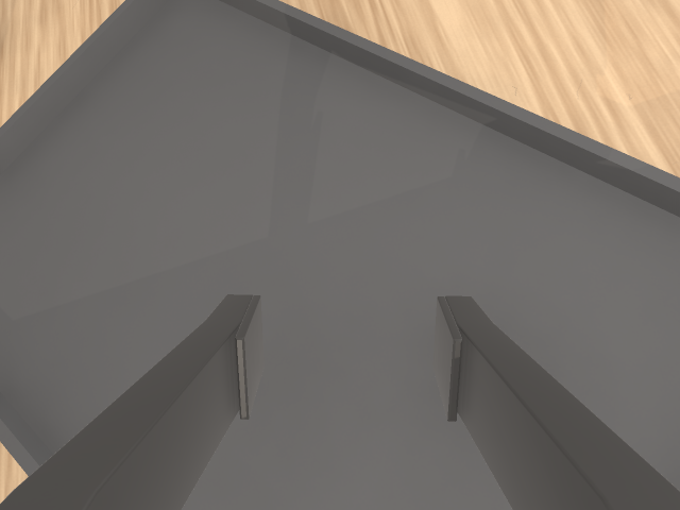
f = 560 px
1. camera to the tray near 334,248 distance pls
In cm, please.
Around 18.6 centimetres.
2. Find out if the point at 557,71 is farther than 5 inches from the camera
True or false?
True.
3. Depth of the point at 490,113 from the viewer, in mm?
Around 184 millimetres.
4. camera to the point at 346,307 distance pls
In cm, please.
Around 17.7 centimetres.
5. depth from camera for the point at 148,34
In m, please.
Around 0.248 metres.
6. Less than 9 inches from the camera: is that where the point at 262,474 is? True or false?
True.
